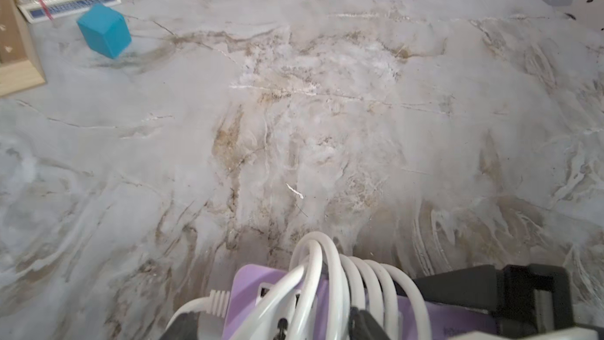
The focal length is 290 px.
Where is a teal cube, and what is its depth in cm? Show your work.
Position in the image: (102, 23)
Edge pixels: (88, 45), (122, 15)
Size in pixels = sqrt((122 - 88)^2 + (45 - 15)^2) = 45 px
True size: about 4.3 cm
Depth = focal length * true size / size in pixels = 290 * 4.3 / 45 = 27.7 cm
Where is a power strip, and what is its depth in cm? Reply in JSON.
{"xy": [452, 321], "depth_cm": 15.6}
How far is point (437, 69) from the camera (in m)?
0.34
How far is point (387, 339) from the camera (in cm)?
7.8
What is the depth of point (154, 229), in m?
0.22
